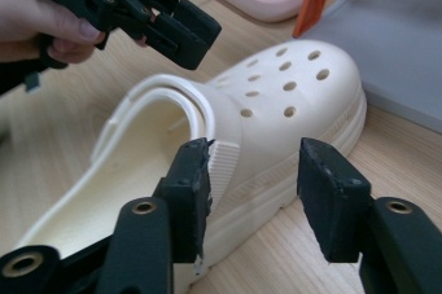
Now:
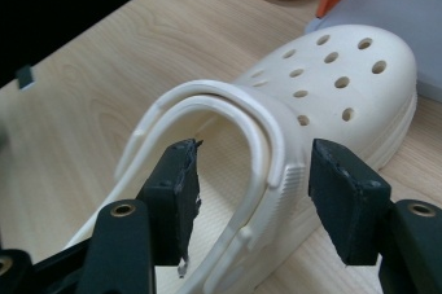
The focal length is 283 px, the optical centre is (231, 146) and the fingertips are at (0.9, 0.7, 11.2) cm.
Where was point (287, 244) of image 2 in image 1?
[239, 229]
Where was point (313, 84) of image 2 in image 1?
[265, 87]
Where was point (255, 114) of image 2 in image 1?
[199, 104]
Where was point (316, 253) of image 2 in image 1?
[268, 241]
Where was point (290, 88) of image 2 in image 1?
[246, 89]
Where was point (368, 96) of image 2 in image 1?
[310, 98]
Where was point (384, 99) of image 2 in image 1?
[326, 102]
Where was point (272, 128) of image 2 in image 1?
[208, 114]
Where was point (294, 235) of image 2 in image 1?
[243, 223]
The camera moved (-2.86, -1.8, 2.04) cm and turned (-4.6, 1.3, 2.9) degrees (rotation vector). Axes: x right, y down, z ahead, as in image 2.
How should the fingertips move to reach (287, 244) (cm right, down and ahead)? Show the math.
Same point in image 1: (239, 229)
Lens distortion: small
With the camera's turn undone = (239, 229) rotated by (4.6, -1.3, -2.9) degrees = (236, 204)
Disparity in x = 236 - 287 = -51 px
Pixels from centre = 236 - 231 = 5 px
Depth = (focal length · move right - pixels from centre · move ahead) / disparity = (283 · (-2.86) - 5 · 2.04) / (-51) = (-809.38 - 10.2) / (-51) = -819.58 / (-51) = 16.1 cm
Right of the camera = (x - centre x) · depth / focal length = (287 - 231) · 16.1 / 283 = 3.2 cm
Down from the camera = (y - centre y) · depth / focal length = (244 - 146) · 16.1 / 283 = 5.6 cm
Offset = (right, down, depth) - fingertips = (3.2, 5.6, 16.1) - (0.9, 0.7, 11.2) = (2.3, 4.9, 4.9) cm
Is that point where the fingertips would close? no
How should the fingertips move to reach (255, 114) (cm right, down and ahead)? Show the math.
Same point in image 1: (199, 104)
Lens distortion: small
With the camera's turn undone = (199, 104) rotated by (4.6, -1.3, -2.9) degrees = (189, 82)
Disparity in x = 189 - 255 = -66 px
Pixels from centre = 189 - 231 = -42 px
Depth = (focal length · move right - pixels from centre · move ahead) / disparity = (283 · (-2.86) - (-42) · 2.04) / (-66) = (-809.38 - (-85.68)) / (-66) = -723.7 / (-66) = 11.0 cm
Right of the camera = (x - centre x) · depth / focal length = (255 - 231) · 11.0 / 283 = 0.9 cm
Down from the camera = (y - centre y) · depth / focal length = (114 - 146) · 11.0 / 283 = -1.2 cm
Offset = (right, down, depth) - fingertips = (0.9, -1.2, 11.0) - (0.9, 0.7, 11.2) = (0.0, -1.9, -0.2) cm
Is that point where the fingertips would close? no
